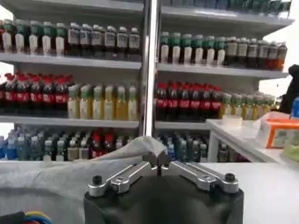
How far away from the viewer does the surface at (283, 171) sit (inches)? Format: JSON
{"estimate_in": 19.9}

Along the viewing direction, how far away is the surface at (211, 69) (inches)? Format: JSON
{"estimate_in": 49.5}

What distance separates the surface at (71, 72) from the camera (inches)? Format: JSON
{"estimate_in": 59.3}

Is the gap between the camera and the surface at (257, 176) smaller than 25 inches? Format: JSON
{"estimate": true}

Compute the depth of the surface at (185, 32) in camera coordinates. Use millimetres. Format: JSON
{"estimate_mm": 1513}

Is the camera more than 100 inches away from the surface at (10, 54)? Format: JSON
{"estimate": false}

